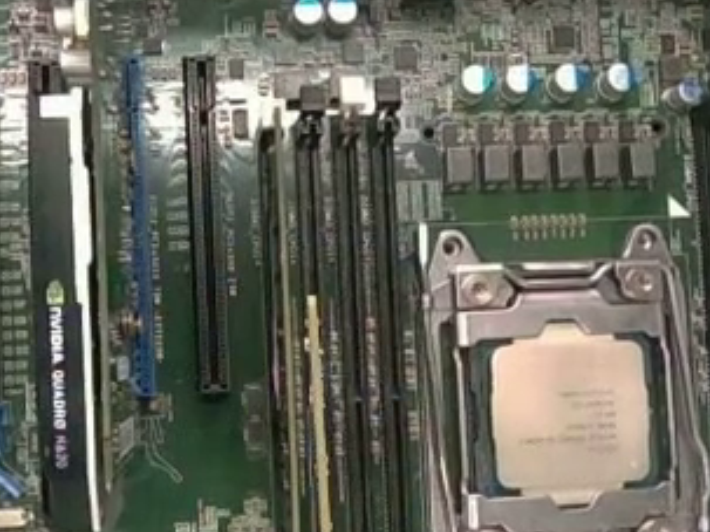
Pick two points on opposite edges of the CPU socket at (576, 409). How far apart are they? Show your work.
True size ~ 7.6 cm
Opposite edges: (426, 421), (697, 401)
Apparent size = sqrt((697 - 426)**2 + (421 - 401)**2) = 272 px
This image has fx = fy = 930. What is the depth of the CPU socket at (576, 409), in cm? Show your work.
Depth = focal length * true size / apparent size = 930 * 7.6 / 272 = 26.0 cm
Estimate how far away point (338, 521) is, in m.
0.247
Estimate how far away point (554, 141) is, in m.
0.259
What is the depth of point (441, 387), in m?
0.254
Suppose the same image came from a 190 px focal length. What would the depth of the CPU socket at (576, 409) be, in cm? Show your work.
Depth = focal length * true size / apparent size = 190 * 7.6 / 272 = 5.3 cm
